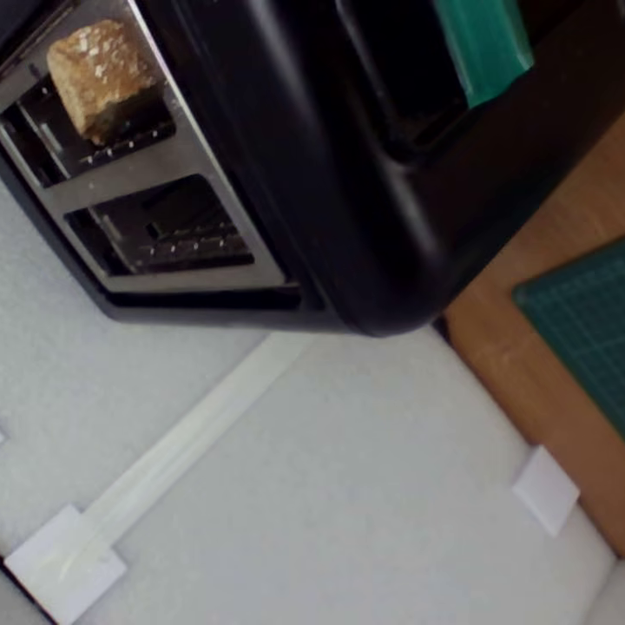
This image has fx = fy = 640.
If the white block at (x=548, y=493) and the toaster were packed in a box in reverse order from how the photo shows them, which side would the white block at (x=548, y=493) be on, left or right? -> left
Considering only the white block at (x=548, y=493) and the toaster, is the white block at (x=548, y=493) in the foreground or the background? -> the background
Towing the toaster and the white block at (x=548, y=493) away from the lens together, is the white block at (x=548, y=493) the trailing one? -> no
If the white block at (x=548, y=493) drifted to the left in the image, would it gain clearance from the toaster? -> no
